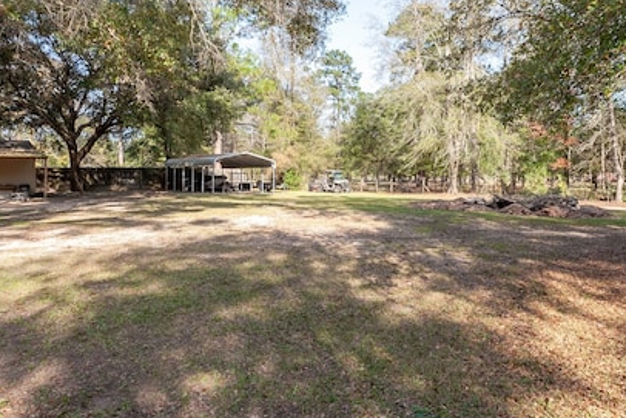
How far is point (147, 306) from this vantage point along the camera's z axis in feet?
14.7

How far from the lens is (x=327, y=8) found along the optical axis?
1022 cm

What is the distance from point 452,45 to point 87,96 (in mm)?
19648

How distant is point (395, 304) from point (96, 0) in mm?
9444

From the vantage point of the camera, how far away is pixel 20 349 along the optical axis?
343 cm

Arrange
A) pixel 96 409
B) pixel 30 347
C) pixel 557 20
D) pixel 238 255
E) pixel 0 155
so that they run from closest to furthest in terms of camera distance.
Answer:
1. pixel 96 409
2. pixel 30 347
3. pixel 557 20
4. pixel 238 255
5. pixel 0 155

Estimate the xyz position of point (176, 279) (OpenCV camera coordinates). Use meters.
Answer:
(-1.63, 0.83, 5.54)

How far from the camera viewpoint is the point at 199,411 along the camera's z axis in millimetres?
2663

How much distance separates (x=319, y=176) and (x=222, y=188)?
12920 mm

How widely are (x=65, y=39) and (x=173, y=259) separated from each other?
671cm

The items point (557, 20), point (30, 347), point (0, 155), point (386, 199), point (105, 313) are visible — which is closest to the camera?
point (30, 347)

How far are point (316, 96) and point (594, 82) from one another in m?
40.0

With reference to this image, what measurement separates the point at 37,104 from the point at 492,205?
69.3ft

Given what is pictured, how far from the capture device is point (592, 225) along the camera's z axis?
11825 mm

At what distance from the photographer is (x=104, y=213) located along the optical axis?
13690mm

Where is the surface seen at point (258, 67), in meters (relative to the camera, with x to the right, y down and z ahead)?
(-4.11, -10.61, 33.66)

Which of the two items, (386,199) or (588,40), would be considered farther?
(386,199)

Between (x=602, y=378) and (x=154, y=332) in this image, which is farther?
(x=154, y=332)

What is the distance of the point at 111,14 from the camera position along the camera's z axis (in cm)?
906

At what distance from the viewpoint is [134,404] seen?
271 cm

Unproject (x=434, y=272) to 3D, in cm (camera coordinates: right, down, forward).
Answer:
(155, 80, 611)

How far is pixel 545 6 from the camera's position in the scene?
7.14 metres

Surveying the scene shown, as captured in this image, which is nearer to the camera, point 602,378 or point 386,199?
point 602,378
